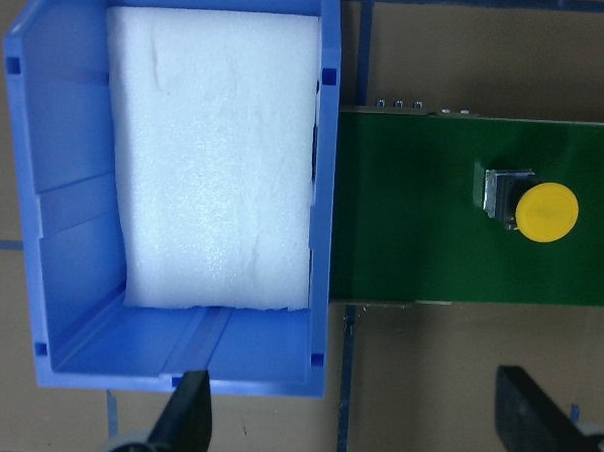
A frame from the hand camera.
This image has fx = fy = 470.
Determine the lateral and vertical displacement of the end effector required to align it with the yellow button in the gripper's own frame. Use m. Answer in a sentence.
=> For the TCP to aim directly at the yellow button, the required in-plane correction is 0.136 metres to the right and 0.044 metres up.
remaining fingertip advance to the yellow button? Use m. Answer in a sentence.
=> The remaining forward travel before the fingers are even with the yellow button is 0.143 metres.
